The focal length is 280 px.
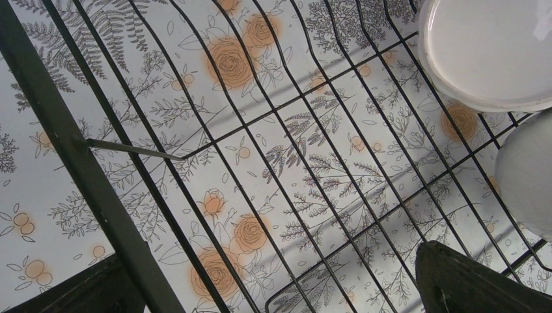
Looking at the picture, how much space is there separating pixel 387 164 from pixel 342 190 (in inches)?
1.94

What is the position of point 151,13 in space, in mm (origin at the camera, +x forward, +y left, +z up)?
(233, 104, 119)

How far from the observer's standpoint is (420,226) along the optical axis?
0.25m

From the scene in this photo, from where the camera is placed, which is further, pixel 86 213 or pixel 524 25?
pixel 86 213

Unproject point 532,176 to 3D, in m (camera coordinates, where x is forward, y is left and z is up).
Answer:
(0.200, -0.183, -0.015)

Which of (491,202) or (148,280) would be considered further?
(491,202)

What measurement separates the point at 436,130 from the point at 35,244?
0.34m

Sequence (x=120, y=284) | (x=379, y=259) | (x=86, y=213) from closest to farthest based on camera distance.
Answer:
(x=120, y=284)
(x=86, y=213)
(x=379, y=259)

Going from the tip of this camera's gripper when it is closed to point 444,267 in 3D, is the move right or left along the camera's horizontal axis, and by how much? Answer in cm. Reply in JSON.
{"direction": "right", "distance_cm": 4.5}

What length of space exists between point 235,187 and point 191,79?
0.316 feet

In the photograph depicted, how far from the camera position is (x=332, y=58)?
0.835ft

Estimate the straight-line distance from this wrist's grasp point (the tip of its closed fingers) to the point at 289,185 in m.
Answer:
0.14

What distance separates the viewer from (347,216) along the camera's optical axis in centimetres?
24.1

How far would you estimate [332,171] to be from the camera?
0.24m

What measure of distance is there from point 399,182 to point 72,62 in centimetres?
28.9

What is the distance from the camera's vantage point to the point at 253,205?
0.753 ft

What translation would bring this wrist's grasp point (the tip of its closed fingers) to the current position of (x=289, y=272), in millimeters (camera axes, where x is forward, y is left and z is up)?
(132, -9, -60)

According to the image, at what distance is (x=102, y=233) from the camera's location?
0.690ft

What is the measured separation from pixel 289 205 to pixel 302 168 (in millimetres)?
32

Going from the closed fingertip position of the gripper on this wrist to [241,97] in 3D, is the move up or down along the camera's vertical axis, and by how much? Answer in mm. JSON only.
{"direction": "up", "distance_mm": 83}

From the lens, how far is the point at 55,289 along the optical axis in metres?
0.06

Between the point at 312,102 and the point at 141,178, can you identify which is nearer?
the point at 141,178

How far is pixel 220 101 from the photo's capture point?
0.769 feet

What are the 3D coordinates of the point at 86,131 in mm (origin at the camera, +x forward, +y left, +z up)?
(216, 147, 19)

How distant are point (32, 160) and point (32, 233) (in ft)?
0.17

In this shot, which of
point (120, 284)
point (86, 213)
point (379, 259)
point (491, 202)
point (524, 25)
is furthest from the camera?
point (491, 202)

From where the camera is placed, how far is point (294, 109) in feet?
0.80
